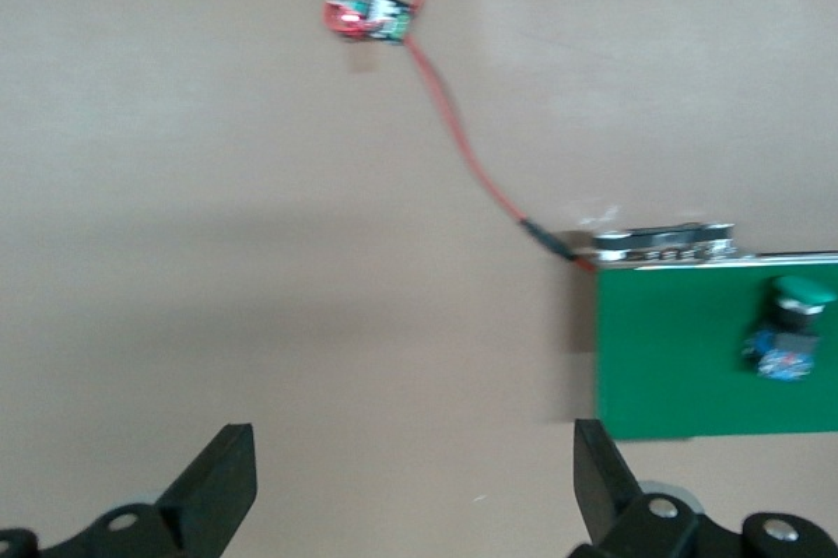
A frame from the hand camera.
Based on this wrist cam shot, is the small circuit board located at x=368, y=17 left of where the TCP is now? Answer: Yes.
Before grasping the green-capped button located at x=786, y=327, does the gripper need to go left? Answer: No.
wrist camera vertical offset from the gripper's centerline to the small circuit board located at x=368, y=17 Answer: Up: 0.212 meters.
What is the projected distance from the fingertips to the small circuit board located at x=368, y=17 along the approach direction? Answer: 0.302 meters.
I need the approach-axis distance from the fingertips to the green-capped button located at x=786, y=327. Answer: 0.269 meters.
